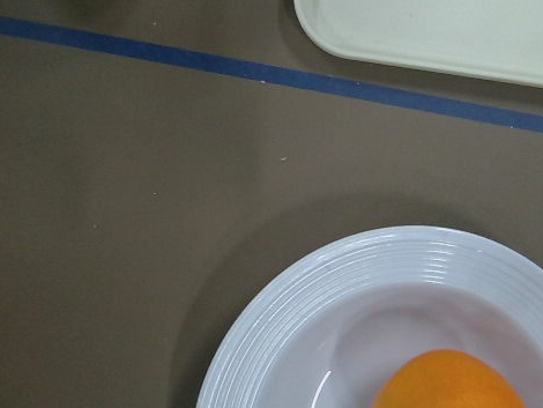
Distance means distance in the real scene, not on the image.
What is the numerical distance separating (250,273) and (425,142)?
0.13 meters

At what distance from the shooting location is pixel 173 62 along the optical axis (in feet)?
1.00

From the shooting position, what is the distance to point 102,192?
302 mm

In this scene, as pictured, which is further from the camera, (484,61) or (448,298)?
(484,61)

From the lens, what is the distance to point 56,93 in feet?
0.99

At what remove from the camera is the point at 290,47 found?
0.30 metres

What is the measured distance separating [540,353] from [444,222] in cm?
8.6

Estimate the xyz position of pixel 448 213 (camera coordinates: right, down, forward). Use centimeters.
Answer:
(10.3, 0.5, 30.7)

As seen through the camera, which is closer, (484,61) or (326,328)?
(326,328)

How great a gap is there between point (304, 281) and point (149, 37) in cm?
16.1

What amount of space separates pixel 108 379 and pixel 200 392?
0.06 m

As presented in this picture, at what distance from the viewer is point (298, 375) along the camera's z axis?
0.930 feet

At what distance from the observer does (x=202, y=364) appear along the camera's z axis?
0.30m

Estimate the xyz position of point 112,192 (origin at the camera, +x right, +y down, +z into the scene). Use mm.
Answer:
(-87, -7, 302)

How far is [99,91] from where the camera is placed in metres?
0.30

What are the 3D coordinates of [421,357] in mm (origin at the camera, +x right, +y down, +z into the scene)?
(81, 83, 291)

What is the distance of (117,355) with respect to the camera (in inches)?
11.87

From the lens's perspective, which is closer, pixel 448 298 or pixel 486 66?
pixel 448 298

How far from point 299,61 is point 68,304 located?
0.18m

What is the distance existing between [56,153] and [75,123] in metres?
0.02

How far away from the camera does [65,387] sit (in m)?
0.30
